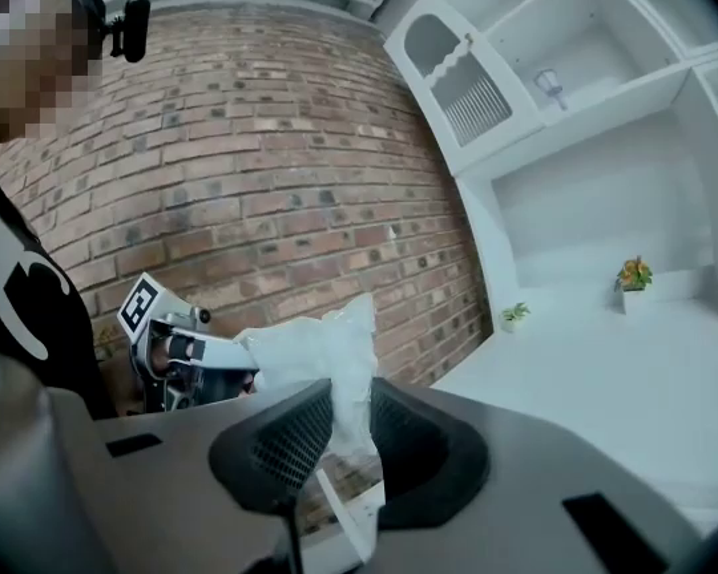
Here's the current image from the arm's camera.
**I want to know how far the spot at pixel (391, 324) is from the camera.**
541 millimetres

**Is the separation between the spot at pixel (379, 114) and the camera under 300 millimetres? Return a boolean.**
false

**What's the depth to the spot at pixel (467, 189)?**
549 millimetres

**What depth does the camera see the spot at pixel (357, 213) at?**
517 millimetres

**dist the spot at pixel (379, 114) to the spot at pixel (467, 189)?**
419 millimetres

